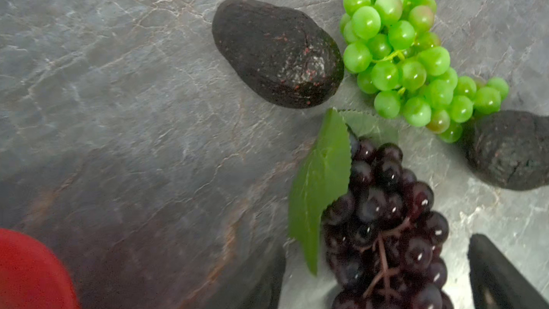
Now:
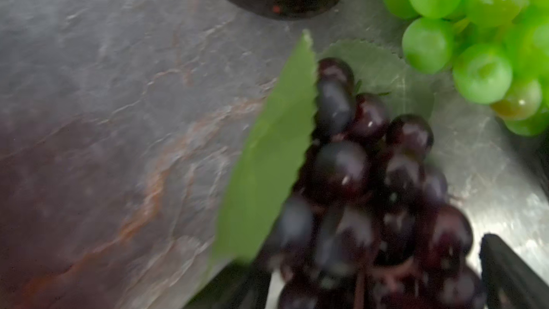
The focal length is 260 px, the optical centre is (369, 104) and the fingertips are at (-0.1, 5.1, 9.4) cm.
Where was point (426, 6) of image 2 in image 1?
[382, 86]
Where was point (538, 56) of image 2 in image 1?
[438, 98]
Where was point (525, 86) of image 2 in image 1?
[439, 113]
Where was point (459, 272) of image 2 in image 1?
[432, 214]
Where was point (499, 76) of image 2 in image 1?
[424, 110]
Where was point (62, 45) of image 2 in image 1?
[156, 155]
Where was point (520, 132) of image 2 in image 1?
[450, 141]
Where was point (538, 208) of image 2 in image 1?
[475, 186]
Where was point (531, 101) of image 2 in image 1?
[445, 120]
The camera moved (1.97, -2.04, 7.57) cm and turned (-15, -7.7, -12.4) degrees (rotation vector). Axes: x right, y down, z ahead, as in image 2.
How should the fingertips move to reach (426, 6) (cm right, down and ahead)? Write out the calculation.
Match in image 1: (382, 86)
Lens distortion: small, but non-square pixels can throw off triangulation
Depth by eye ≈ 8.3 cm
Right of the camera ≈ 1.8 cm
Down from the camera ≈ -2.9 cm
Offset = (right, down, depth) - fingertips = (1.8, -2.9, 8.3) - (-0.1, 5.1, 9.4) = (1.9, -8.0, -1.1) cm
Between the fingers? no
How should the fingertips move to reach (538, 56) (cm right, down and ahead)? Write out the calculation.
Match in image 1: (438, 98)
Lens distortion: small
Without the rotation = (438, 98) rotated by (15, 7.7, 12.4) degrees = (487, 47)
Shift in x = 487 - 538 = -51 px
Pixels from centre = 487 - 369 = 118 px
Depth = (focal length * move right - pixels from centre * move ahead) / shift = (260 * 1.97 - 118 * 7.57) / (-51) = (512.2 - 893.26) / (-51) = -381.06 / (-51) = 7.5 cm
Right of the camera = (x - centre x) * depth / focal length = (538 - 369) * 7.5 / 260 = 4.9 cm
Down from the camera = (y - centre y) * depth / focal length = (56 - 104) * 7.5 / 260 = -1.4 cm
Offset = (right, down, depth) - fingertips = (4.9, -1.4, 7.5) - (-0.1, 5.1, 9.4) = (5.0, -6.5, -1.9) cm
Between the fingers? no
